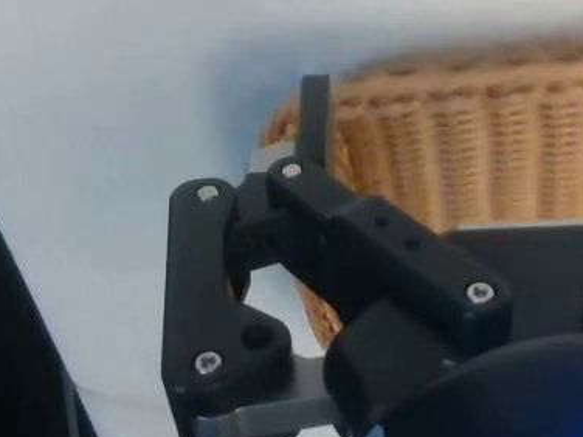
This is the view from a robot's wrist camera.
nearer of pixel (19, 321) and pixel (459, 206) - pixel (459, 206)
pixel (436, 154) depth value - 46.4 centimetres
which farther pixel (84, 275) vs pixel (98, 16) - pixel (84, 275)
